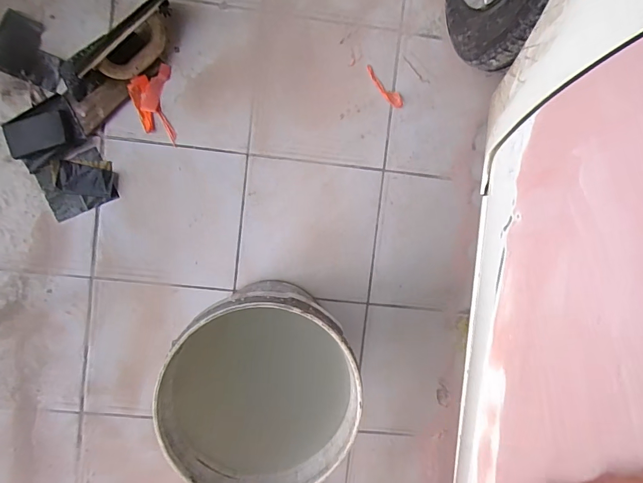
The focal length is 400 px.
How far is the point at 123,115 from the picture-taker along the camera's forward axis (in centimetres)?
83.7

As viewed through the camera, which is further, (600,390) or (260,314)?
(260,314)

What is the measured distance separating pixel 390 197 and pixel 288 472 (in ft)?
1.92

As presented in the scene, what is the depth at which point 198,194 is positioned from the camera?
880 mm

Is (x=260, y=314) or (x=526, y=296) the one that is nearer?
(x=526, y=296)

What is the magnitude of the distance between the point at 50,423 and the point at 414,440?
87.5 centimetres

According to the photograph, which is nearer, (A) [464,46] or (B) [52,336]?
(A) [464,46]

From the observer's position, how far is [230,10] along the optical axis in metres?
0.86

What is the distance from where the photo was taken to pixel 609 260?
1.123 ft

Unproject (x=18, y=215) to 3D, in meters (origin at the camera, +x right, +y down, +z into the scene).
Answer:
(-0.625, -0.053, 0.830)

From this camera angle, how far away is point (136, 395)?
0.92 m

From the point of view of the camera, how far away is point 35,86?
2.635 feet

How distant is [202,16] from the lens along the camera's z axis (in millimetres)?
855

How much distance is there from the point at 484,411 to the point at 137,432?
0.83 meters

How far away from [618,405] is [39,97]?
1029 mm

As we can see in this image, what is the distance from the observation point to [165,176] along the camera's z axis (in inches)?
34.04

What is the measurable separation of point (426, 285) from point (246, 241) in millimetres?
432

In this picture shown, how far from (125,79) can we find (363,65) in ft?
1.64

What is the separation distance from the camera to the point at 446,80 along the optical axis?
2.998ft

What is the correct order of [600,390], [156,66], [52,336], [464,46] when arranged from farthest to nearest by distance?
[52,336], [156,66], [464,46], [600,390]

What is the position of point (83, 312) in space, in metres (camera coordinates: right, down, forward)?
(-0.516, 0.154, 0.873)

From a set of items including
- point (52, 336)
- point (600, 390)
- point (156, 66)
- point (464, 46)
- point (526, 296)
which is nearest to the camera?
point (600, 390)

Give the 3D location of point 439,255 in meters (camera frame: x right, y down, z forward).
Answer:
(0.277, 0.032, 0.946)
